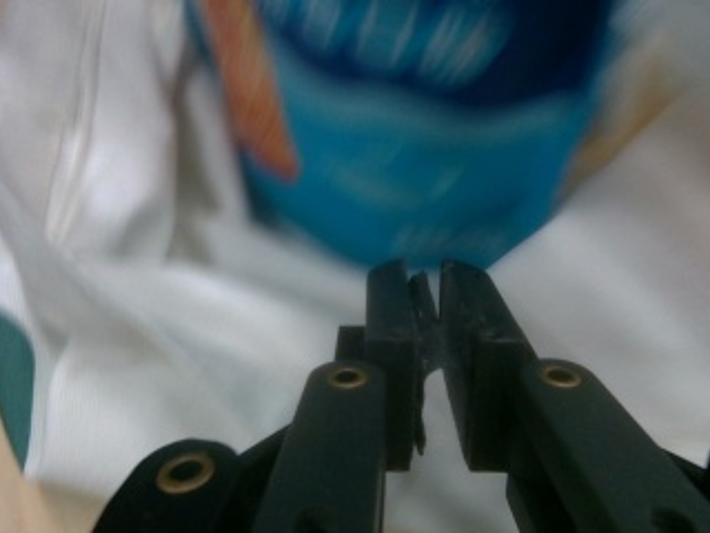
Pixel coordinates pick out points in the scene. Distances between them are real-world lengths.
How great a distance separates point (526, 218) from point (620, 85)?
0.315ft

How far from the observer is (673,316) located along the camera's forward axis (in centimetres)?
16.5

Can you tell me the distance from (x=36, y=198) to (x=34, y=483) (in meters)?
0.097

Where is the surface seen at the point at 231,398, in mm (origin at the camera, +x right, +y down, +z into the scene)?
(-36, 39, 143)

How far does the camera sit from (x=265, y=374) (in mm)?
145

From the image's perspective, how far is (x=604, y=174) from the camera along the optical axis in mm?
193

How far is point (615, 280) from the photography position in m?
0.172

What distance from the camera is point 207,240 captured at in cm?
16.9

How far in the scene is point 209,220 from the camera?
6.74 inches

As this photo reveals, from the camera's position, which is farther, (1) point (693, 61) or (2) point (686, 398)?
(1) point (693, 61)

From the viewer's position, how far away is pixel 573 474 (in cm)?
5.2

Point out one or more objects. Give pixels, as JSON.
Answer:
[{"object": "snack bag", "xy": [409, 167]}]

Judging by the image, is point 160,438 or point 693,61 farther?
point 693,61

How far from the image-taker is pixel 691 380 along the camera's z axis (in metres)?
0.154

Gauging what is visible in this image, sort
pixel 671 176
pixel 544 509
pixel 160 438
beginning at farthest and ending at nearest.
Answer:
pixel 671 176
pixel 160 438
pixel 544 509

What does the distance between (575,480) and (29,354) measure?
166 millimetres

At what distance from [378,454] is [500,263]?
135 millimetres

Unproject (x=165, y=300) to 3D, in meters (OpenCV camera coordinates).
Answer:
(-0.062, 0.011, 0.161)
